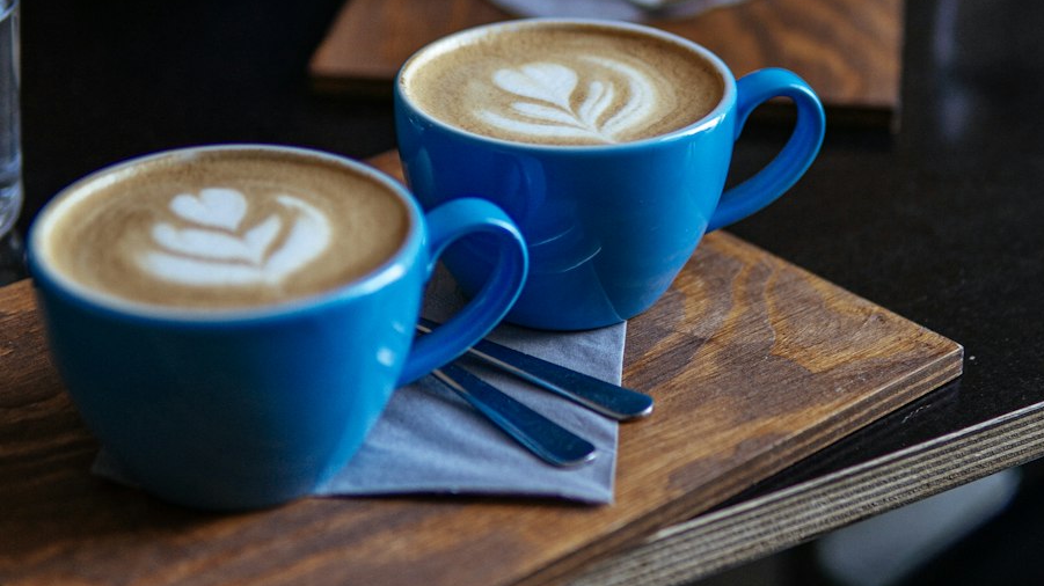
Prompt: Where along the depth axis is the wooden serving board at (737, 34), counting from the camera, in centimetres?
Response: 111.6 cm

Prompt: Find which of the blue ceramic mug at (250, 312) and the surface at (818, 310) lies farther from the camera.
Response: The surface at (818, 310)

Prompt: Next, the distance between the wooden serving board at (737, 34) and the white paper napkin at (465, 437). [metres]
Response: 0.399 m

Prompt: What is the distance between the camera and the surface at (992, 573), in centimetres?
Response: 52.3 cm

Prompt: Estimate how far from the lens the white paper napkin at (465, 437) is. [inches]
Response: 29.5 in

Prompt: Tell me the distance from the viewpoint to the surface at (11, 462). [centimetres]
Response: 73.5 cm

